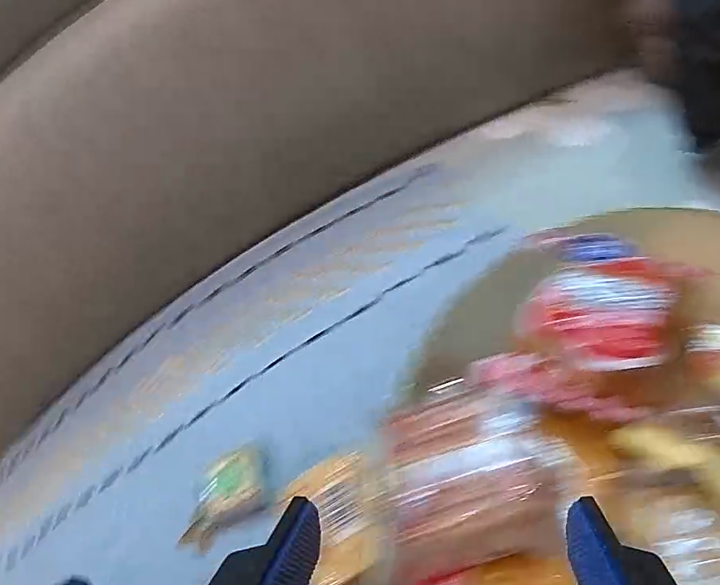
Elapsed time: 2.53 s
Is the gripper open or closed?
The gripper is open.
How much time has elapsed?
The elapsed time is 2.53 s.
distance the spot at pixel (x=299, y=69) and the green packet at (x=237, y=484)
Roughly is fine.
37 cm
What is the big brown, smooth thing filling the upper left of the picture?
Probably a sofa or cushioned seat
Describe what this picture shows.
A motion-blurred view from a gripper shows colorful wrapped packets in and around a round brown container on a pale blue surface with dark stripes, beside a smooth brown surface.
